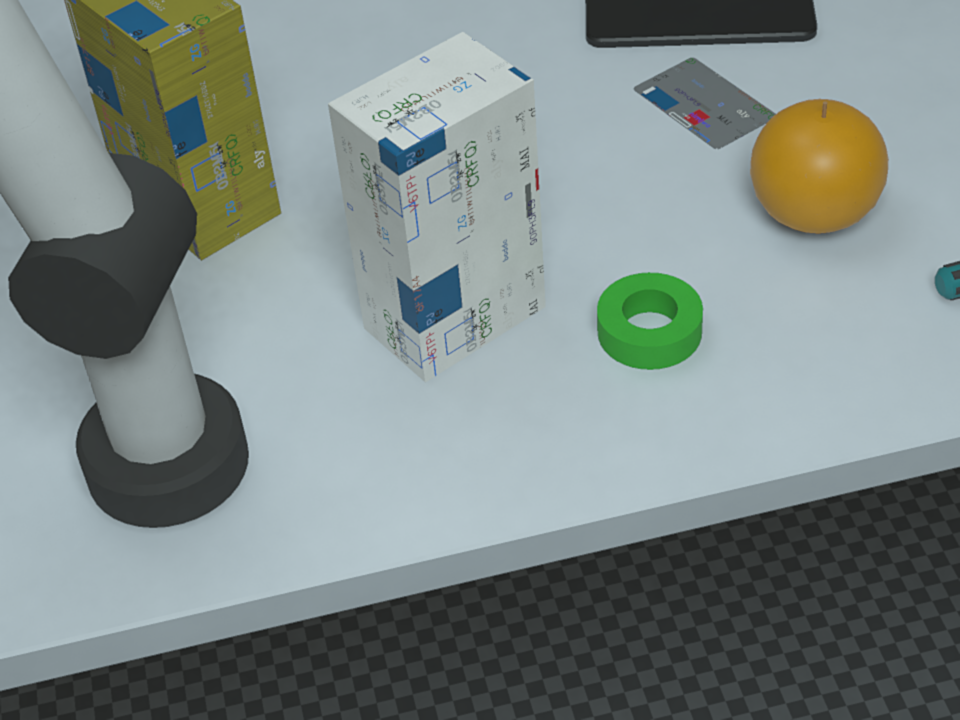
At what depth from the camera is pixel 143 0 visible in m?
0.99

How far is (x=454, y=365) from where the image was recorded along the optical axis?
1.00m

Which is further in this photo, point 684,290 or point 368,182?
point 684,290

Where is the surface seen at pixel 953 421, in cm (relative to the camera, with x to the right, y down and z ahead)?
(25.9, 3.4, 94.2)

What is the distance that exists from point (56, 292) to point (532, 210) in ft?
0.92

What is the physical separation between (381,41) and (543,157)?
176mm

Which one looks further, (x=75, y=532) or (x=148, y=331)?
(x=75, y=532)

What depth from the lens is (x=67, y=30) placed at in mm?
1254

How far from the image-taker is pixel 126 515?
36.15 inches

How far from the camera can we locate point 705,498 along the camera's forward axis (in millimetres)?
921

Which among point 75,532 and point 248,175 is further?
point 248,175

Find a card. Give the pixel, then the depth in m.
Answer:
(704, 103), 1.146 m

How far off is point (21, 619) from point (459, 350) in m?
0.28

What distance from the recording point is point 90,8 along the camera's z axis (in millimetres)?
992

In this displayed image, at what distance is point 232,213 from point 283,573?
26.7 cm

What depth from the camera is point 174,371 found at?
0.88m

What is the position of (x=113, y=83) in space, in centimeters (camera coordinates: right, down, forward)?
(-21.8, -16.5, 102.7)

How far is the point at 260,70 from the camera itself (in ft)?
3.95
